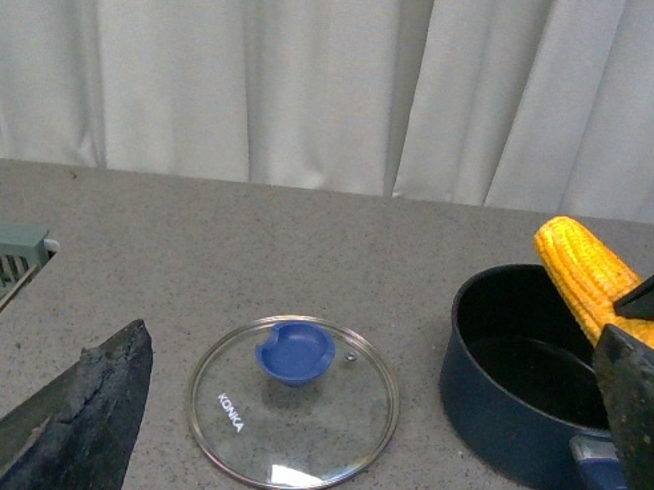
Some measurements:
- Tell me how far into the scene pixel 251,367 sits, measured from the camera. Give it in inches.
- Its depth is about 18.0 inches.
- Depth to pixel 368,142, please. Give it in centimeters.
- Roughly 68.2 centimeters.
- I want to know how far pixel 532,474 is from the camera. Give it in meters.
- 0.368 meters or so.
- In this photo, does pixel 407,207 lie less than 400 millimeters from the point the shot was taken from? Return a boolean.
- false
